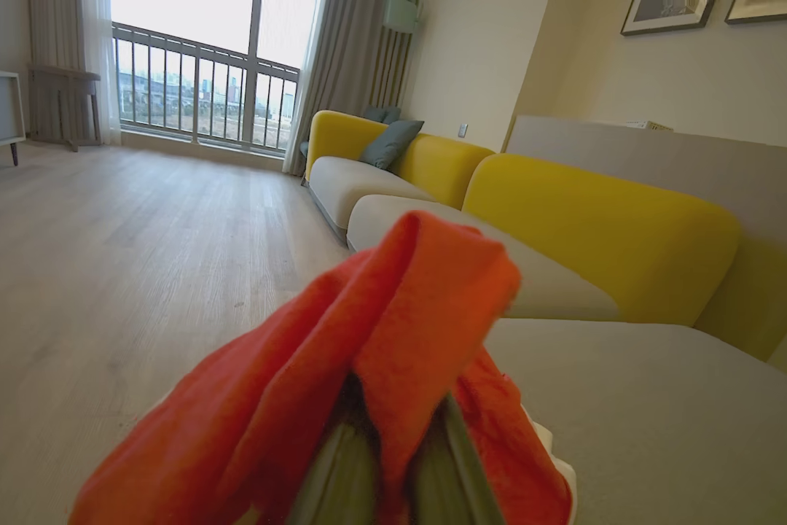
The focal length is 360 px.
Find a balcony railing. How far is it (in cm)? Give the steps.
Location: (233, 114)
Opposite edges: (188, 135), (209, 45)
Size in the image = √((209 - 188)² + (135 - 45)²) = 92 px
Physical size ≈ 84.6 cm
Depth = focal length × physical size / size in the image = 360 × 84.6 / 92 = 331.0 cm
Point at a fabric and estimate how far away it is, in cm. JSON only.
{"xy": [557, 296], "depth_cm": 94.5}
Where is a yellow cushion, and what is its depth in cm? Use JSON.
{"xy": [641, 238], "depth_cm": 108.1}
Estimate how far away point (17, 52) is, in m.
2.388
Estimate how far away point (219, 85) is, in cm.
344.8
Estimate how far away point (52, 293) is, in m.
1.069
